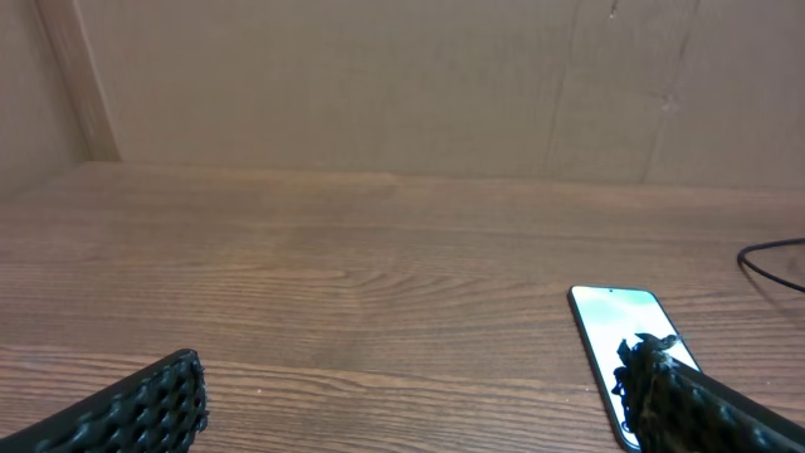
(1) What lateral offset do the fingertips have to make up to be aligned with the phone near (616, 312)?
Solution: That's 18.2 cm to the right.
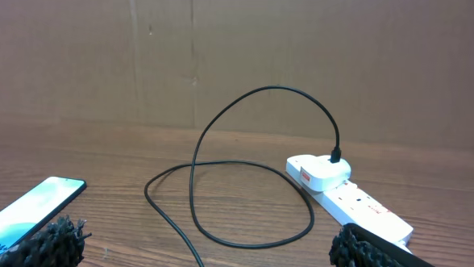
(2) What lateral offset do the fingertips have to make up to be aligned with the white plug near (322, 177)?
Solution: That's 15.3 cm to the right.
